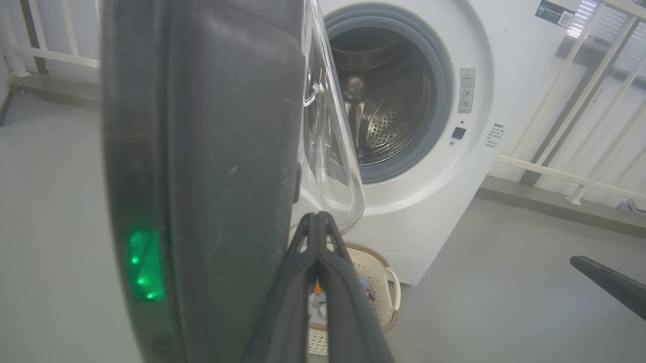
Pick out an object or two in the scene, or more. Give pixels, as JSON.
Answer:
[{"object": "green glow", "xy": [144, 256]}]

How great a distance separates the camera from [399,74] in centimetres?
47.4

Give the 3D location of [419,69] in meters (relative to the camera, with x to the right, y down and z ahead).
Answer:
(0.180, -0.193, 0.456)

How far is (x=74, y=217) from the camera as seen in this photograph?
0.689 metres

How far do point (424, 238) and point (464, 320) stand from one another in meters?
0.244

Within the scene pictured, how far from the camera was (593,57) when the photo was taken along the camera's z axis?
0.926 meters

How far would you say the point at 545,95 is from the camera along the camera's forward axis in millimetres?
1038

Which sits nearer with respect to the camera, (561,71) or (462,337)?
(462,337)

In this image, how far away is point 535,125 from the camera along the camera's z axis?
1.122 meters

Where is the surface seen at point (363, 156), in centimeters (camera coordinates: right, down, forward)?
(9.2, -4.0, 54.9)

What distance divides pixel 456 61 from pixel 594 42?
1.011 m

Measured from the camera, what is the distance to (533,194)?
115.5cm

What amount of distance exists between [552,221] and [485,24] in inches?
43.75

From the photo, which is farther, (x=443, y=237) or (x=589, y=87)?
(x=589, y=87)

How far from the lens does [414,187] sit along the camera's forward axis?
1.795 feet

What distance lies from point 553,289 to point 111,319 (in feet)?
3.824

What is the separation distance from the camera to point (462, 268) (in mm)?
744

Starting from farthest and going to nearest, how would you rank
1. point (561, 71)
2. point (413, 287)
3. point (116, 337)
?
point (561, 71), point (413, 287), point (116, 337)
